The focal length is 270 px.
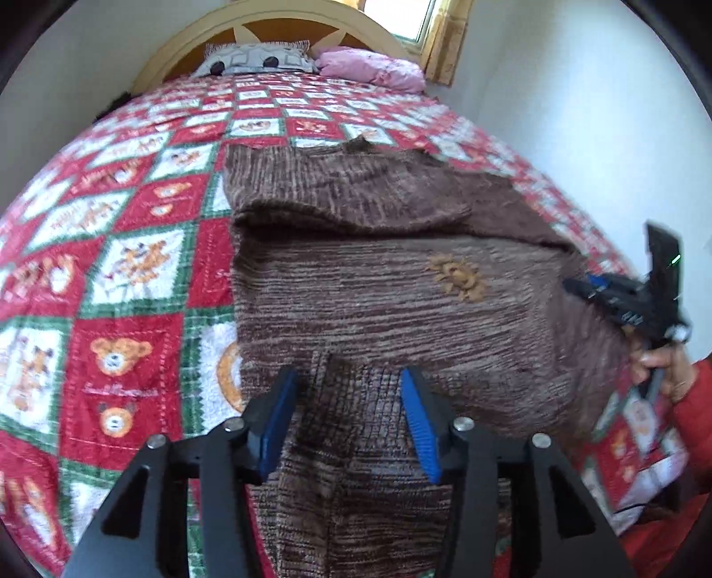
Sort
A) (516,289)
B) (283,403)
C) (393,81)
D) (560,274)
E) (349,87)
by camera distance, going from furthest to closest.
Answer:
1. (393,81)
2. (349,87)
3. (560,274)
4. (516,289)
5. (283,403)

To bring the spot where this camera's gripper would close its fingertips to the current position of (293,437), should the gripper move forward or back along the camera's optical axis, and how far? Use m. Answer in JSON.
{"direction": "back", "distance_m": 0.021}

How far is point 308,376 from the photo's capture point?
131 mm

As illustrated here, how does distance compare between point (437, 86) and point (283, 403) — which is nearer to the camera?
point (283, 403)

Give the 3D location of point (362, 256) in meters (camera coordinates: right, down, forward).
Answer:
(0.011, -0.035, 0.200)

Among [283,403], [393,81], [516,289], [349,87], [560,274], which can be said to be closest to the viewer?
[283,403]

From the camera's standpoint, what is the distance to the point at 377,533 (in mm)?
89

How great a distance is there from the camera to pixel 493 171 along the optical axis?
0.469m

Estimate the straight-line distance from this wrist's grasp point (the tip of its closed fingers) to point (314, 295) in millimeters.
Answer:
58

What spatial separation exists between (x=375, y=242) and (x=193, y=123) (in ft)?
1.381

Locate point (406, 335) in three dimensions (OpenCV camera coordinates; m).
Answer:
(0.036, 0.020, 0.162)

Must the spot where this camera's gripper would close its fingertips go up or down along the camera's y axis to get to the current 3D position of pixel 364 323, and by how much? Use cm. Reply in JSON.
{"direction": "up", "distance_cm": 2.3}

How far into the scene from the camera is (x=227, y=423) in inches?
2.87

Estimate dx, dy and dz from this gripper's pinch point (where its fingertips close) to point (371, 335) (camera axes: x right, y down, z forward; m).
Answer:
(0.014, -0.016, 0.027)

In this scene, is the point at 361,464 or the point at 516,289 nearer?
the point at 361,464

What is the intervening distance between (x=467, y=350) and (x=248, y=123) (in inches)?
17.31

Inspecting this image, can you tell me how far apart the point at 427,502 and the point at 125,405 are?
6.38 inches

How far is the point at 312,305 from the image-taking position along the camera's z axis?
0.532 ft

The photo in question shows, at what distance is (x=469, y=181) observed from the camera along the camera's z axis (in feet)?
1.106

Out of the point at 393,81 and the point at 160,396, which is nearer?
the point at 160,396

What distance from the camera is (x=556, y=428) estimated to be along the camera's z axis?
13.2 centimetres

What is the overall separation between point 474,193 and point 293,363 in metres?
0.318

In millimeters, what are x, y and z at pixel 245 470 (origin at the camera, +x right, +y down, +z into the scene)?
(-28, 46, 61)

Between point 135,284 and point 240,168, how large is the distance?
0.159m

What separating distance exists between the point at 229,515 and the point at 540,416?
0.608ft

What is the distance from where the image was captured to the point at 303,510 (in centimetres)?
8.8

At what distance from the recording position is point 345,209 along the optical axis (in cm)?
22.9
